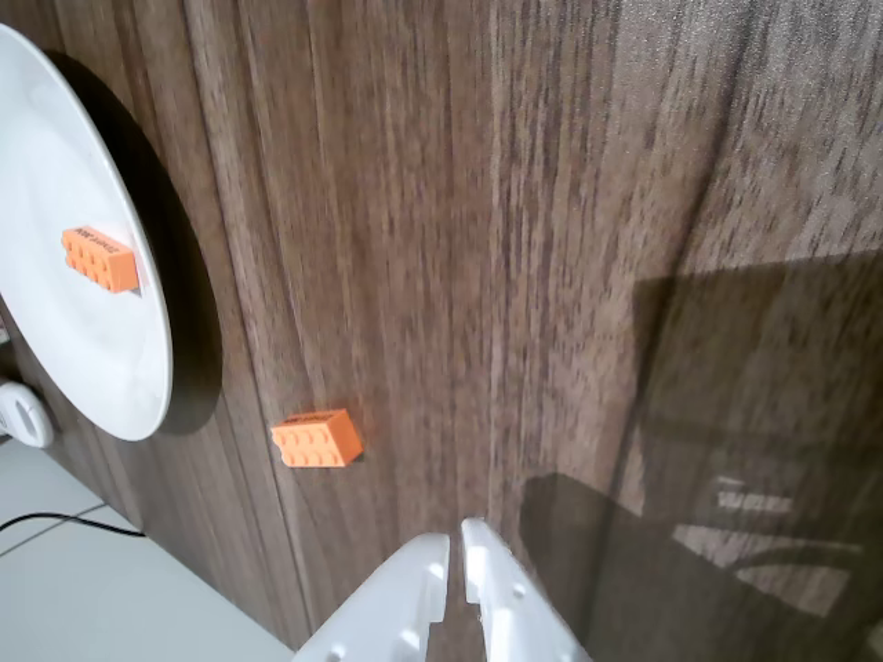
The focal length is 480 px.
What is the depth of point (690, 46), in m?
0.082
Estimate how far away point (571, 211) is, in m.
0.103
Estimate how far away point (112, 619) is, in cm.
35.0
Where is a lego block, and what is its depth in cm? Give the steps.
Pixel: (320, 437)
Edges: (313, 412), (320, 466)
Size in the image = sqrt((320 - 313)^2 + (466 - 412)^2) = 54 px
True size ≈ 2.0 cm
Depth = focal length * true size / size in the image = 480 * 2.0 / 54 = 17.8 cm
